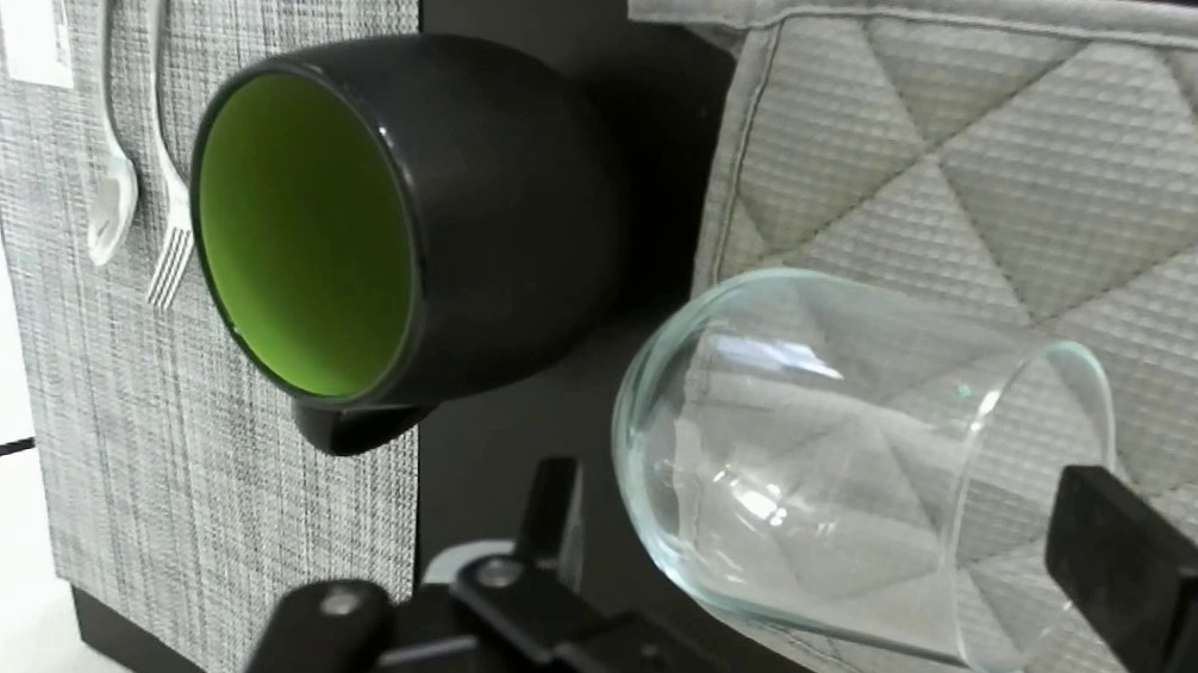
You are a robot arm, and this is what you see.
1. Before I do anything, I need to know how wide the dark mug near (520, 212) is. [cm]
roughly 12.0 cm
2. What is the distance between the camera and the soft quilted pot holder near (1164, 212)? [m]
roughly 0.208 m
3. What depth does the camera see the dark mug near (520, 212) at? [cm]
roughly 22.3 cm
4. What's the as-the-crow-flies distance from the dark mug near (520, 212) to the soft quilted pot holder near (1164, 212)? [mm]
roughly 156 mm
